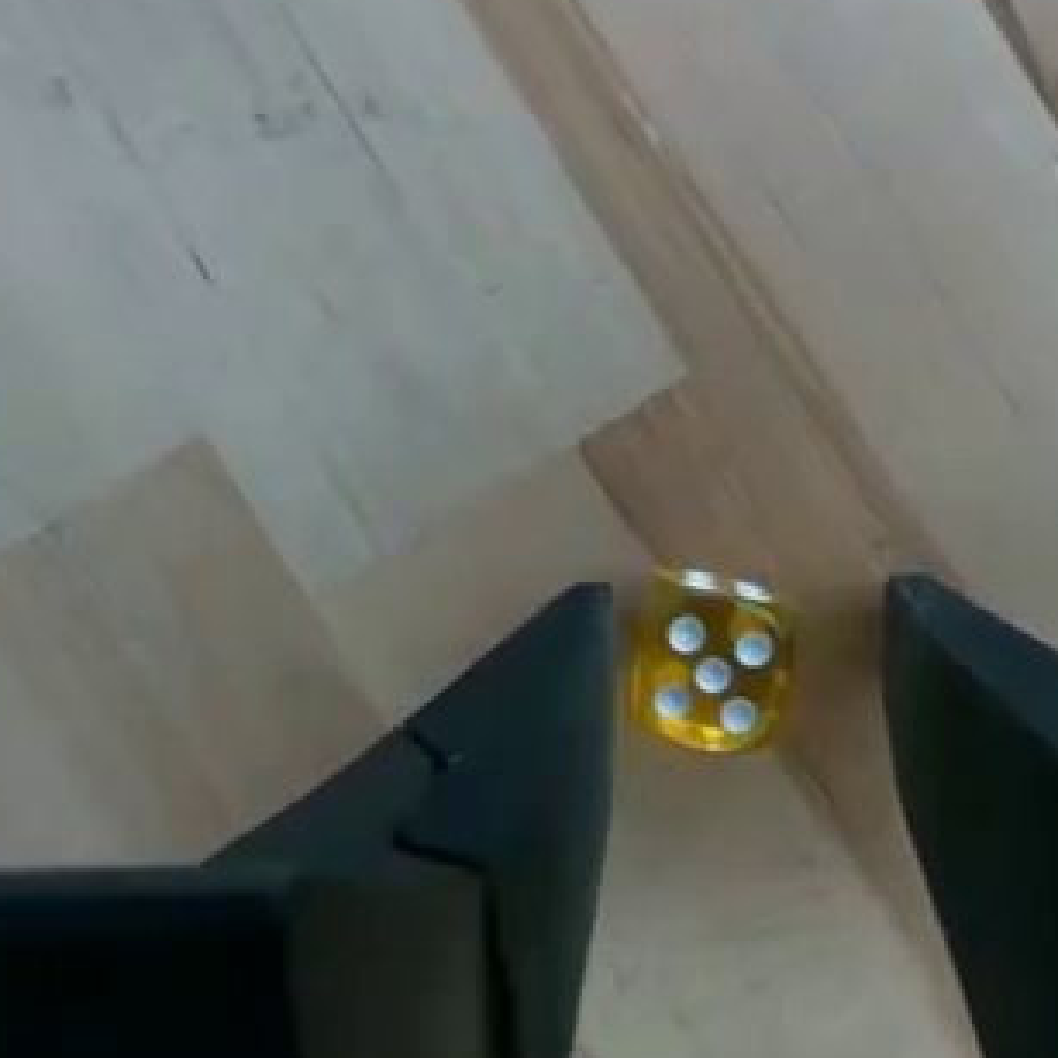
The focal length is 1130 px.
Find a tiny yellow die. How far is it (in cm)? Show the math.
Pixel: (711, 653)
Opposite edges: (711, 573), (711, 749)
Apparent size = 749 − 573 = 176 px
True size ≈ 1.6 cm
Depth = focal length × true size ÷ apparent size = 1130 × 1.6 ÷ 176 = 10.3 cm
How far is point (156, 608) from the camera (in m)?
0.109
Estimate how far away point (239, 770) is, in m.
0.110
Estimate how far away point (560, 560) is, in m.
0.110
